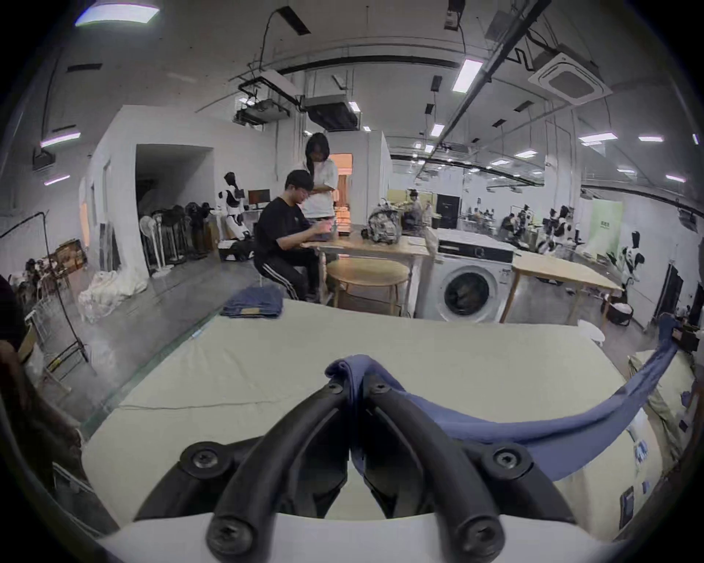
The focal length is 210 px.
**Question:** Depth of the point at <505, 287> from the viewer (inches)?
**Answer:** About 49.6in.

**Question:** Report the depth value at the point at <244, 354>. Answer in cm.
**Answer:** About 62.6cm.

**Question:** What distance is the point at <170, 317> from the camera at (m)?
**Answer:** About 1.764m.

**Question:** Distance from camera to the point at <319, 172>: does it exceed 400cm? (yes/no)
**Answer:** No.

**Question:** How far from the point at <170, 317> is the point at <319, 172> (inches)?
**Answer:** About 90.2in.

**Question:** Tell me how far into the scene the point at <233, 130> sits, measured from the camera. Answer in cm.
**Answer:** About 368.6cm.

